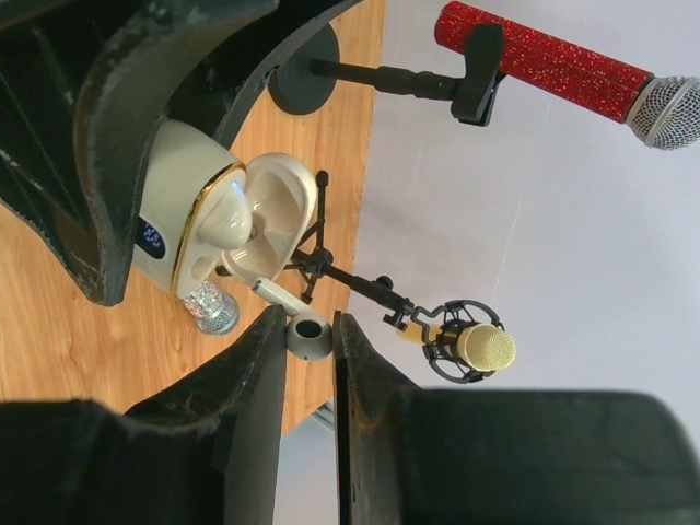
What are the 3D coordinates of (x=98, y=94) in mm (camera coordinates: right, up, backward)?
(-37, 25, -67)

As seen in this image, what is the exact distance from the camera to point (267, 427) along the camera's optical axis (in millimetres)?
94

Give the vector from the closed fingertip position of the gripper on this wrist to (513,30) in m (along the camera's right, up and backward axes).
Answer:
(0.149, 0.211, -0.246)

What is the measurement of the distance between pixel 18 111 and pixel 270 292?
8.0 centimetres

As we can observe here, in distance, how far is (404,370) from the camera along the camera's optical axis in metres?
0.801

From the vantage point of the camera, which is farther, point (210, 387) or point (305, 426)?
point (305, 426)

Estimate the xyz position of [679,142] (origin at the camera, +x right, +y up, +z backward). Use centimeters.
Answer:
(23.2, 8.5, -34.0)

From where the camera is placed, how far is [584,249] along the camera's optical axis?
1.874 ft

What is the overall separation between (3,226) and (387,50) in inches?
19.79

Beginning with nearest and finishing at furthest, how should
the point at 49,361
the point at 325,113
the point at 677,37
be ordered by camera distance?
the point at 49,361, the point at 677,37, the point at 325,113

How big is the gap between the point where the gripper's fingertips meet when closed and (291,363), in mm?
623

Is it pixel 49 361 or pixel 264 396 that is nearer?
pixel 264 396

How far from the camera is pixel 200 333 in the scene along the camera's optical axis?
0.556m

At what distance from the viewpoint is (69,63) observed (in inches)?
2.94

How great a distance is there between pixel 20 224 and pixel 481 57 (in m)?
0.402

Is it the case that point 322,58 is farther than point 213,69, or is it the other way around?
point 322,58

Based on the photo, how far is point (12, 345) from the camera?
378mm

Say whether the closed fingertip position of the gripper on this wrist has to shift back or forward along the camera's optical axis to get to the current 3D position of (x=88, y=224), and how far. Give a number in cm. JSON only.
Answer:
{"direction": "back", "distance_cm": 3.2}

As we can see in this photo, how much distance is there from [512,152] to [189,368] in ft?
1.560

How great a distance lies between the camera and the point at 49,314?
395mm

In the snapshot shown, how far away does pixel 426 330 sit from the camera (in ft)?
1.761

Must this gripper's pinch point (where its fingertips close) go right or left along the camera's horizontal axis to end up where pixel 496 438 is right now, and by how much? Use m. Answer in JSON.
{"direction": "right", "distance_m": 0.023}

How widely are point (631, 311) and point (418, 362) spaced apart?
325 millimetres

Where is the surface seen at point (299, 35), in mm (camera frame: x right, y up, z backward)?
(-11, 51, -104)

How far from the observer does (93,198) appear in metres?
0.096

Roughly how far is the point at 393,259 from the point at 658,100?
446mm

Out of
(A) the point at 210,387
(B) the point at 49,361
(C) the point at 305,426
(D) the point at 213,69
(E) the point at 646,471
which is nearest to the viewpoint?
(E) the point at 646,471
